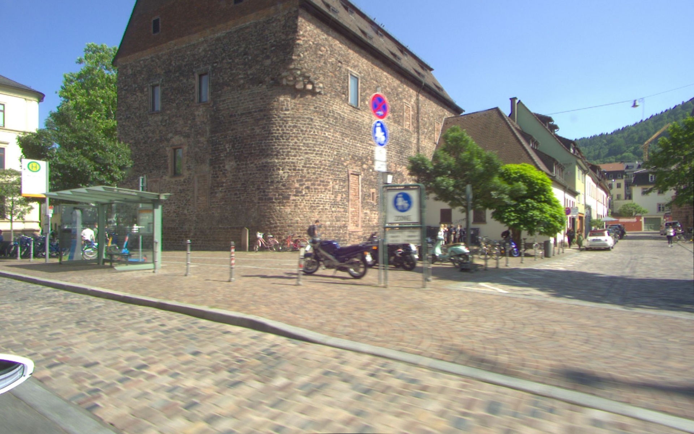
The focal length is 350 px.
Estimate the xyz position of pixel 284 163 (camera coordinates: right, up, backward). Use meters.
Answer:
(-3.81, 3.51, -21.41)

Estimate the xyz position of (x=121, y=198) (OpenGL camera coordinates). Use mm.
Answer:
(-7717, 815, -12111)

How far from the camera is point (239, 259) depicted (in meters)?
16.0

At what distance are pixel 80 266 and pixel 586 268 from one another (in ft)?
62.9

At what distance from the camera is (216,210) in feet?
76.8

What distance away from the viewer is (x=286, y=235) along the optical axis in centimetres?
2131

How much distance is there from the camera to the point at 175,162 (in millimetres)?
25464

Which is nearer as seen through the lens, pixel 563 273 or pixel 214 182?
pixel 563 273

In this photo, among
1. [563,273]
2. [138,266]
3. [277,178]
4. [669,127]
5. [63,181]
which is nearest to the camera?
[138,266]

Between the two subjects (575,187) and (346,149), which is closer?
(346,149)

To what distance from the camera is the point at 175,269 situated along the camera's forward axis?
10.9 meters

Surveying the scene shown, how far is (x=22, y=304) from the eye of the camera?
6.65 metres

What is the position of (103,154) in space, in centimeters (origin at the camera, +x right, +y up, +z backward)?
(-1103, 298, -1607)

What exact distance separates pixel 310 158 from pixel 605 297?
17178 mm

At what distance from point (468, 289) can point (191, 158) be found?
72.7 ft

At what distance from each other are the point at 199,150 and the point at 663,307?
24.6 m

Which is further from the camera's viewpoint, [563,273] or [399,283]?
[563,273]

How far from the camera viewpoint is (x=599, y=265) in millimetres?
16338

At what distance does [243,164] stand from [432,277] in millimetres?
16281

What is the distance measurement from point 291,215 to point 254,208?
8.10ft

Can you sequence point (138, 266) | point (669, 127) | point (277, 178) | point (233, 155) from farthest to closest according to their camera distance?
1. point (669, 127)
2. point (233, 155)
3. point (277, 178)
4. point (138, 266)

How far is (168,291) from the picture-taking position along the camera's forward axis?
7058mm

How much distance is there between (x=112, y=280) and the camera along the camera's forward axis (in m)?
8.48
